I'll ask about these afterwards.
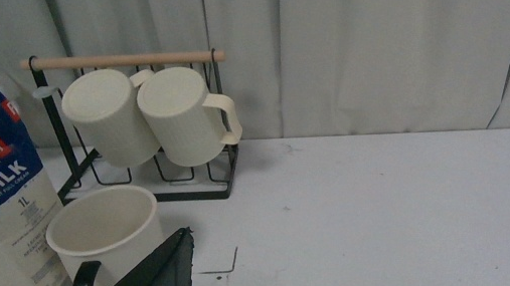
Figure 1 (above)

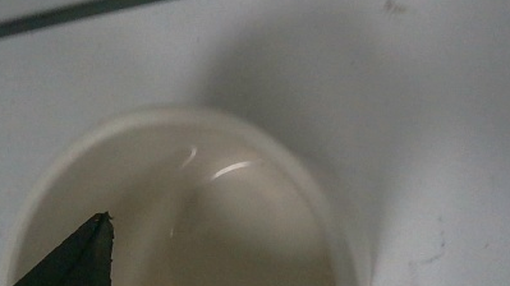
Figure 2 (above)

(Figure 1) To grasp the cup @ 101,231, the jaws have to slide left.
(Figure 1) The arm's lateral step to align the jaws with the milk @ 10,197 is 9.6 inches to the left.
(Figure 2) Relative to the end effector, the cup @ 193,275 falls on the left.
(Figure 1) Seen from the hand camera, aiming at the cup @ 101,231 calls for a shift down.
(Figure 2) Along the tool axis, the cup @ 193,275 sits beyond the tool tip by 2.7 inches.
